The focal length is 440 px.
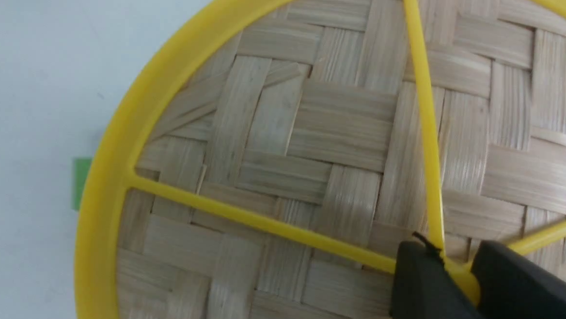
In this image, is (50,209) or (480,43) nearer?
(480,43)

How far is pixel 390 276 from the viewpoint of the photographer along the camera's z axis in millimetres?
144

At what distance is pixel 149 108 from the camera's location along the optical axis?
0.161 metres

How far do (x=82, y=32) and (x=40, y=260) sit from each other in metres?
0.177

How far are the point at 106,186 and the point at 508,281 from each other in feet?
0.426

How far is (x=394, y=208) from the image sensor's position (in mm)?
145

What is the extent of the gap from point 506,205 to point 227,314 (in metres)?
0.099

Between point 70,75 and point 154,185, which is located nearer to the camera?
point 154,185

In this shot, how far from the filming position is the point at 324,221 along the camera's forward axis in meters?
0.148

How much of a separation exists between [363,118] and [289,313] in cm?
7.0

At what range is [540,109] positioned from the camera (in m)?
0.149

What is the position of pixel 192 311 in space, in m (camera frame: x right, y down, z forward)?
(-0.032, 0.053, 0.152)

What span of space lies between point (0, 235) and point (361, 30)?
304 millimetres

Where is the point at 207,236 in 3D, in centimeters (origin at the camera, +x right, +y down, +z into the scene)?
(-2.7, 2.7, 15.6)

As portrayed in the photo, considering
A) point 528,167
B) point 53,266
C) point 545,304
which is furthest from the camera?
point 53,266

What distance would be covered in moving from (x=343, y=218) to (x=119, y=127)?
8.7cm

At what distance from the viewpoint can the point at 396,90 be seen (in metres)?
0.151

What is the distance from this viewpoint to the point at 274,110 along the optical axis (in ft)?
0.505

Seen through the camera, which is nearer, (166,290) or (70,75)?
(166,290)

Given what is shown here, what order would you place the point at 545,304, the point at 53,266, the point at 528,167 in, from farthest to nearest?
the point at 53,266 > the point at 528,167 > the point at 545,304

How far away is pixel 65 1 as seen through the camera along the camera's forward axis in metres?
0.350

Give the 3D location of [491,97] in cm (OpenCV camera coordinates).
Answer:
(7.1, -2.1, 15.1)

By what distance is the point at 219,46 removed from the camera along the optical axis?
6.48 inches
